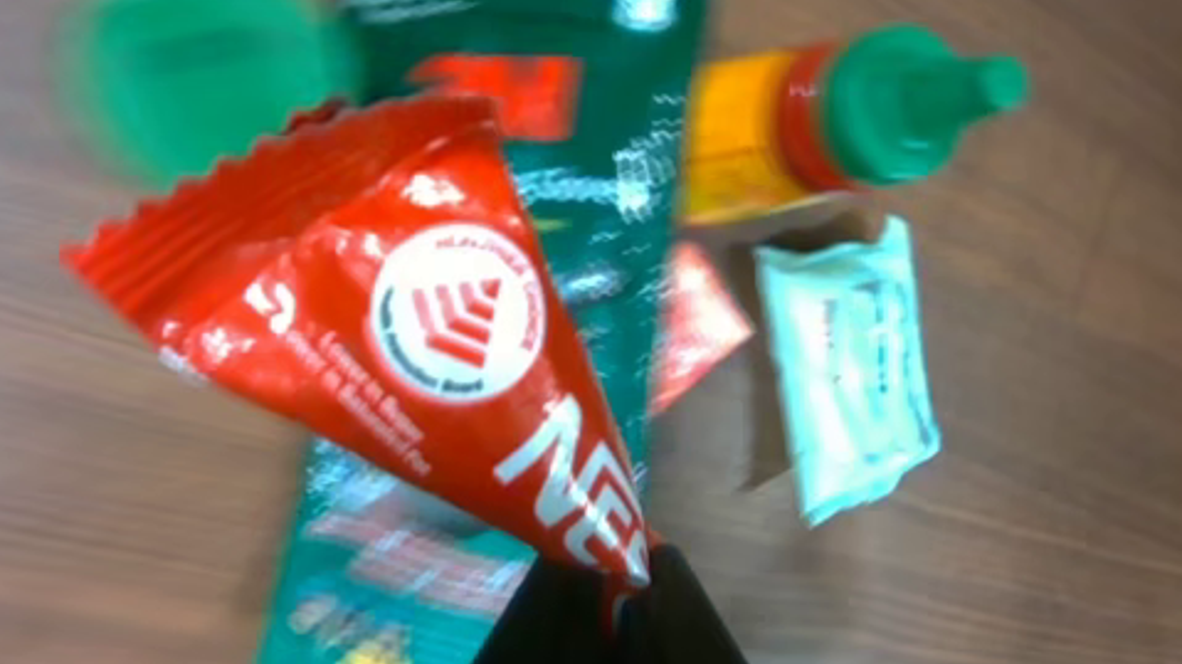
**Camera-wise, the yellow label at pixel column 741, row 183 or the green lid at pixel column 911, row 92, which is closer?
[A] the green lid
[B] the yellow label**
[A] the green lid

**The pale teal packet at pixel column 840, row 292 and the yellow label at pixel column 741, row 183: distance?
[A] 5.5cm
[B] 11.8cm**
[B] 11.8cm

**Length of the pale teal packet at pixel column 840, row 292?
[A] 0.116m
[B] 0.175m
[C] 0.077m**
[A] 0.116m

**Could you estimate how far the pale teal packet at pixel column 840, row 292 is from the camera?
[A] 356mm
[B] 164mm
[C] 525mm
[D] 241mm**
[A] 356mm

